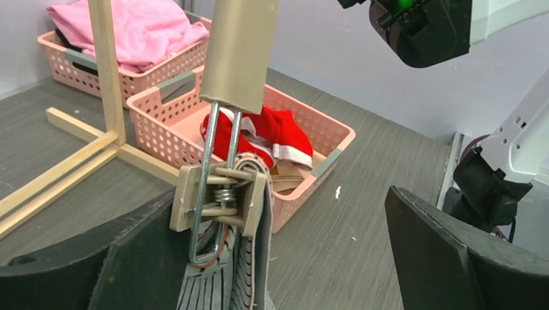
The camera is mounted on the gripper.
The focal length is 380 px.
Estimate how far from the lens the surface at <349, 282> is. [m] 0.483 m.
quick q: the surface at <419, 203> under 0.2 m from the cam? Yes.
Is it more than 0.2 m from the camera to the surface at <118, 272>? No.
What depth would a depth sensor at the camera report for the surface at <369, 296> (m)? 0.471 m.
